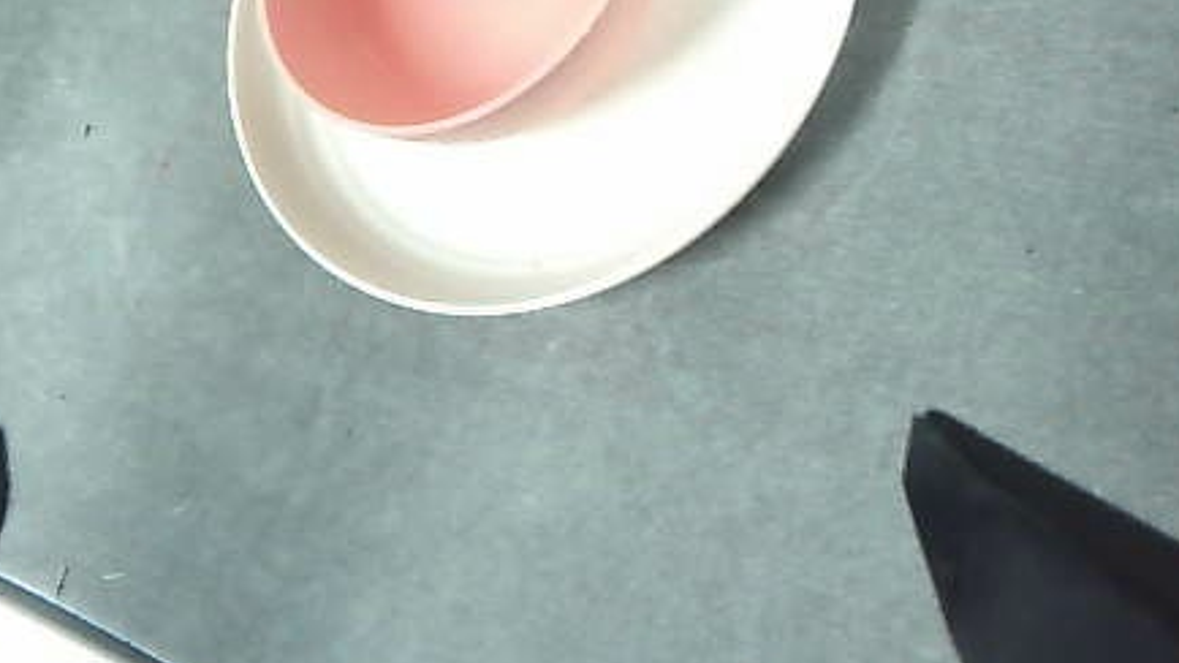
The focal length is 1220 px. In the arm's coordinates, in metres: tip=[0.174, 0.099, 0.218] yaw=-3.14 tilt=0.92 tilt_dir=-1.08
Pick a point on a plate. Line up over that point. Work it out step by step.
Plate: pixel (571, 191)
Going straight down, the gripper lands at: (908, 591)
Error right in the picture ≈ -0.073 m
Error up in the picture ≈ 0.107 m
Picture right, in the arm's axes = (cos(yaw), sin(yaw)) = (cos(-3.14), sin(-3.14)) = (-1.000, -0.002)
Picture up, in the arm's axes = (-sin(yaw), cos(yaw)) = (0.002, -1.000)
Move = error right · picture right + error up · picture up = -0.073 · (-1.000, -0.002) + 0.107 · (0.002, -1.000) = (0.073, -0.107) m
Target = tip + move = (0.174, 0.099) + (0.073, -0.107) = (0.247, -0.008) m
Distance to move = √(0.073² + (-0.107)²) = 0.130 m
Already lined up (within 0.02 m)? 0.130 ≥ 0.02, so no
